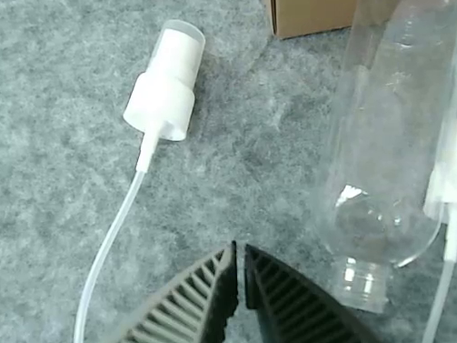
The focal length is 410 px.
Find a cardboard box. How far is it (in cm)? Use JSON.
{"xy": [300, 12], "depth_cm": 15.5}
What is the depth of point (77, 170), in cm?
15.7
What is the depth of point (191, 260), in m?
0.145
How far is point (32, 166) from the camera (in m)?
0.158
